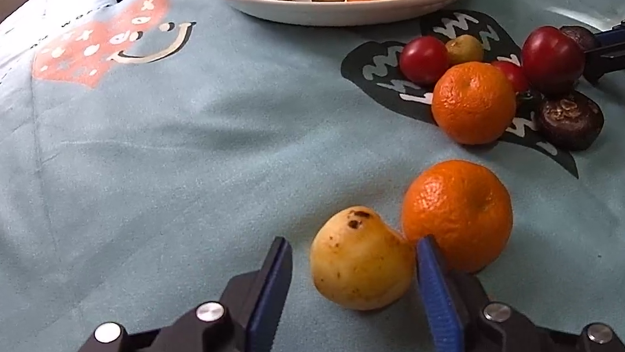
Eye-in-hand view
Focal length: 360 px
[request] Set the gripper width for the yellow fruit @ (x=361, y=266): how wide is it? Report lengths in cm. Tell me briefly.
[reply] Roughly 3.6 cm.
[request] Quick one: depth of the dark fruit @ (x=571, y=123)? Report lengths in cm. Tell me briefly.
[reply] Roughly 17.3 cm from the viewpoint.
